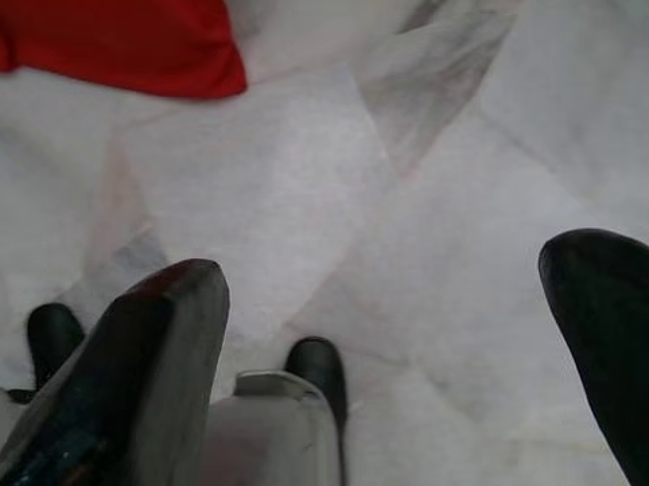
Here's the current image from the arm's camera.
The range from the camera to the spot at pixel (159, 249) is 65.2 centimeters.
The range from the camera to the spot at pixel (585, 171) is 62.9 centimeters.
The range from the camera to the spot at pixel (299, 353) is 61.3 centimeters.
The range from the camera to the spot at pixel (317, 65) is 64.5 centimeters.
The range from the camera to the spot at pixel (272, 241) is 64.4 centimeters.
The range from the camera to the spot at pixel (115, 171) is 65.6 centimeters.
